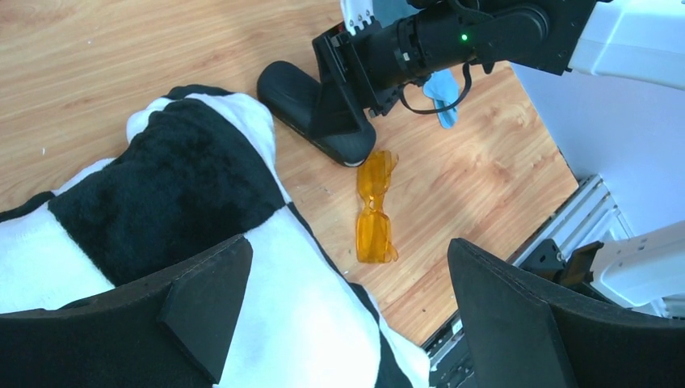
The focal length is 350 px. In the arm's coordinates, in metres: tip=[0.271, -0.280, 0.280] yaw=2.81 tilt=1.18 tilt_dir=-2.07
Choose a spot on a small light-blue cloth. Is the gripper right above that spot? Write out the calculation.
Small light-blue cloth: pixel (436, 92)
Going straight down, the gripper lands at: (288, 261)
Gap right in the picture ≈ 0.244 m
Gap up in the picture ≈ 0.284 m
Picture right, in the arm's axes = (cos(yaw), sin(yaw)) = (cos(2.81), sin(2.81)) = (-0.946, 0.326)
Picture up, in the arm's axes = (-sin(yaw), cos(yaw)) = (-0.326, -0.946)
Move = gap right × picture right + gap up × picture up = 0.244 × (-0.946, 0.326) + 0.284 × (-0.326, -0.946) = (-0.323, -0.189) m
Goal = tip + move = (0.271, -0.280) + (-0.323, -0.189) = (-0.052, -0.469) m
Distance to move = √((-0.323)² + (-0.189)²) = 0.374 m
Lined up (within 0.02 m)? 0.374 ≥ 0.02, so no
